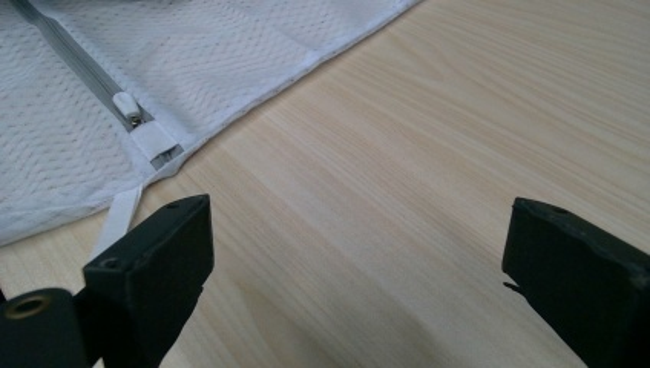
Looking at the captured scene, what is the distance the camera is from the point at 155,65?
0.703ft

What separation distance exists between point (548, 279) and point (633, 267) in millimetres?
20

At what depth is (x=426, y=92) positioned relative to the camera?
0.20 meters

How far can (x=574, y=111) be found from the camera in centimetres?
19.6

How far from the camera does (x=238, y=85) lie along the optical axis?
20.2cm

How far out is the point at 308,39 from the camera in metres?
0.23

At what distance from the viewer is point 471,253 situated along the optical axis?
145 millimetres

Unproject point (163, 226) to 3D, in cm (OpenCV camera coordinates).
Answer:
(-3.5, 0.9, 7.3)

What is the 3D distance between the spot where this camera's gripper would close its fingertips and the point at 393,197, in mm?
55

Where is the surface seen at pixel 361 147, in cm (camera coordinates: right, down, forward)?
(1.9, -1.9, 17.8)

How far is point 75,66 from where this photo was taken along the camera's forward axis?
214 millimetres

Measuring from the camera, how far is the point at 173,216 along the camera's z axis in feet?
0.26

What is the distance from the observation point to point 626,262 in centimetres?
6.0

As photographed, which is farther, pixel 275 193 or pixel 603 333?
pixel 275 193

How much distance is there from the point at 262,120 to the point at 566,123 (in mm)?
174

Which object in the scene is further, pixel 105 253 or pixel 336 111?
pixel 336 111

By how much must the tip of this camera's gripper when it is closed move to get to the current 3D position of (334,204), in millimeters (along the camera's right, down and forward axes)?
(-4, 3, 46)

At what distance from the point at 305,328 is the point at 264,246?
0.128ft

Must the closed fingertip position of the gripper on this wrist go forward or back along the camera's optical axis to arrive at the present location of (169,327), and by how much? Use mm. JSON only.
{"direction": "back", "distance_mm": 43}

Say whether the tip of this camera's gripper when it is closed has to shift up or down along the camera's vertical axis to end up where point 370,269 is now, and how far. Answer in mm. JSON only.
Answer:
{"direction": "down", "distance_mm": 30}

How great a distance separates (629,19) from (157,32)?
0.35m

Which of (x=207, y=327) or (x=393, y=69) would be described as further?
(x=393, y=69)

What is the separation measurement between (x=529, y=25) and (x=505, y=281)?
20.6 centimetres

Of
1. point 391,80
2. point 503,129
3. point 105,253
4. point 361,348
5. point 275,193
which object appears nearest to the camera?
point 105,253

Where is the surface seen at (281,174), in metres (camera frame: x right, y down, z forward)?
(-0.022, -0.005, 0.168)

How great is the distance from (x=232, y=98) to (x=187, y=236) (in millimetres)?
137

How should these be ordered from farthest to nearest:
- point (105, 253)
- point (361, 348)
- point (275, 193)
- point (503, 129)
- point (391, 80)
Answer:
point (391, 80) > point (503, 129) > point (275, 193) > point (361, 348) > point (105, 253)
